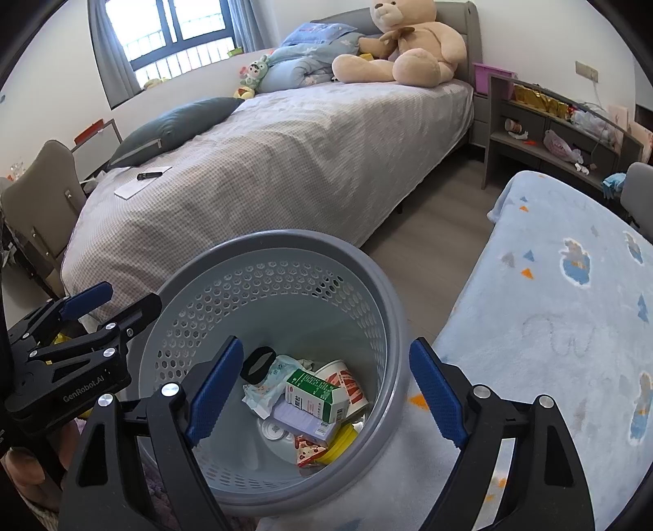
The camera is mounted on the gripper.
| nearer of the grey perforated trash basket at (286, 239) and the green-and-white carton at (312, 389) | The grey perforated trash basket |
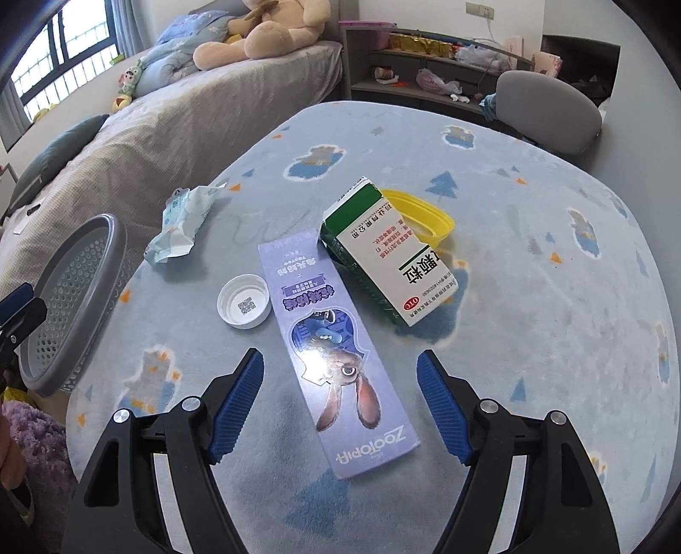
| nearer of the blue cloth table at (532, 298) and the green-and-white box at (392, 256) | The green-and-white box |
